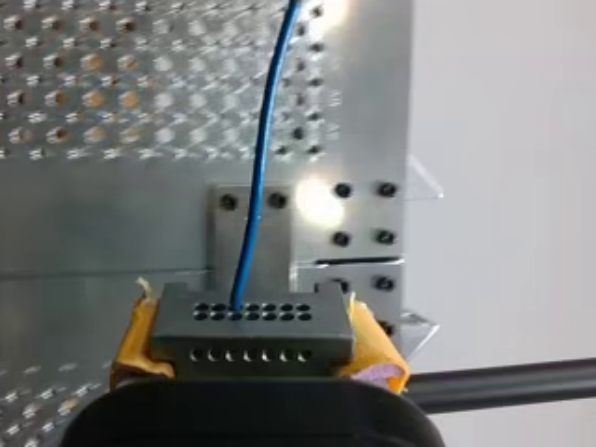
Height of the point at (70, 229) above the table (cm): 0.0
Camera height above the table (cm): 33.7
